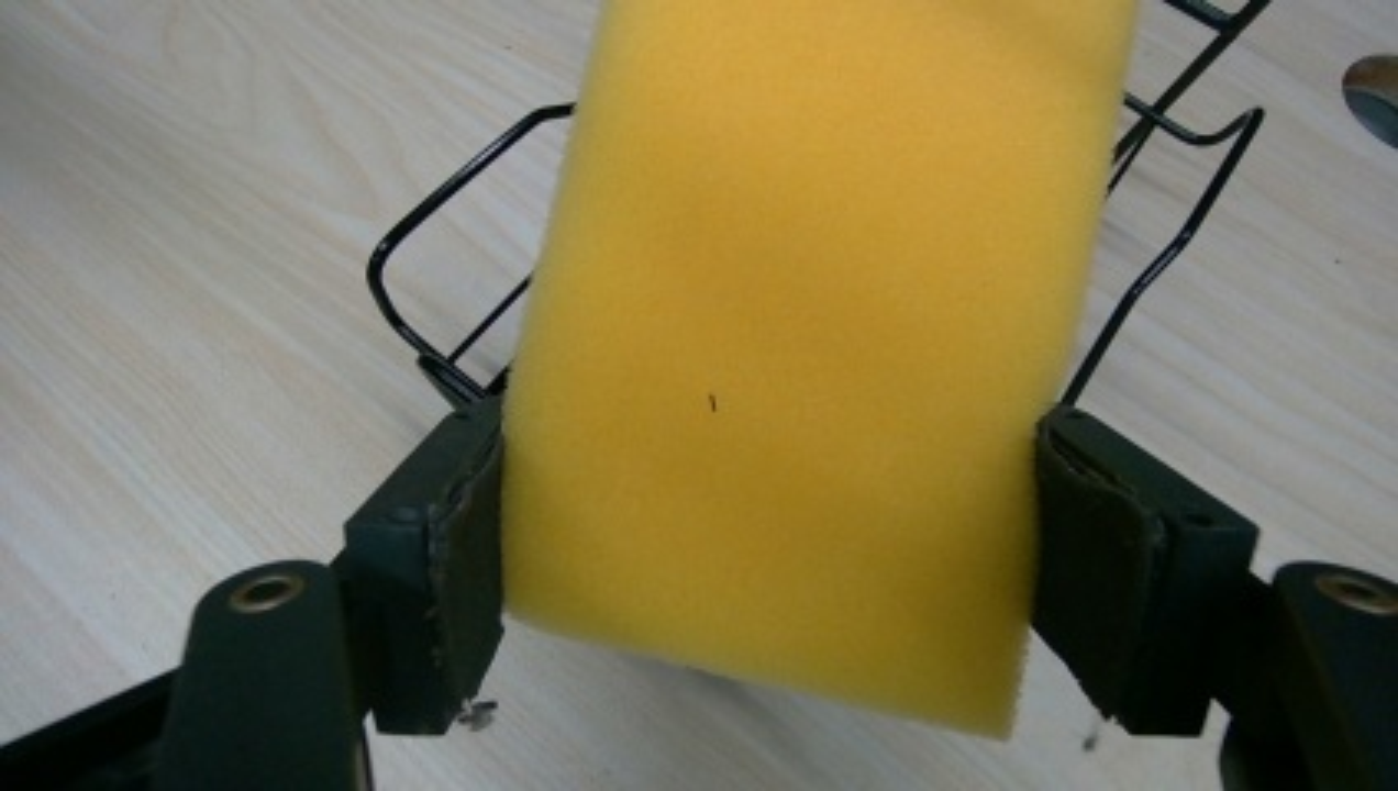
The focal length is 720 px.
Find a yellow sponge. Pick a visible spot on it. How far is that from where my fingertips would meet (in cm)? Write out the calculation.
Where the fingertips would meet: at (754, 436), depth ≈ 11.2 cm
Yellow sponge: at (802, 318), depth ≈ 8.8 cm
Forward = object depth - fingertip depth = 8.8 - 11.2 = -2.4 cm
Right of the fingertips ≈ 0.4 cm
Down from the fingertips ≈ -1.6 cm
Distance = √(forward² + right² + down²) = √((-2.4)² + 0.4² + (-1.6)²) = 2.9 cm
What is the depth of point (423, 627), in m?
0.07
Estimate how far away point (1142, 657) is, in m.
0.07
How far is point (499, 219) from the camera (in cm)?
23.1
